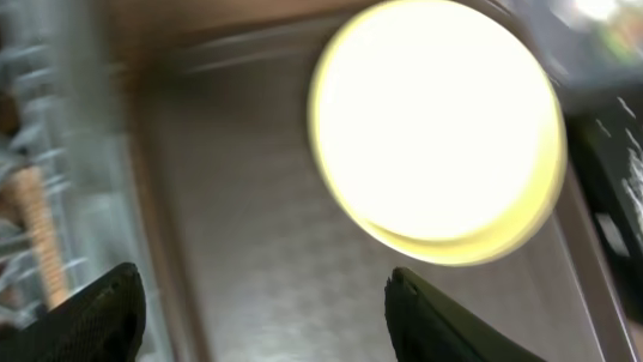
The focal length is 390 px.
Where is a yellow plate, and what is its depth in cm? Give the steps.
Location: (436, 120)
Edge pixels: (385, 2), (488, 259)
Apparent size = sqrt((488 - 385)^2 + (259 - 2)^2) = 277 px
Real size ≈ 19.6 cm
Distance = focal length * real size / apparent size = 390 * 19.6 / 277 = 27.6 cm
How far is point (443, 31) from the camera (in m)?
0.293
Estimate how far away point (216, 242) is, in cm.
25.5
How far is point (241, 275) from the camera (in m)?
0.254
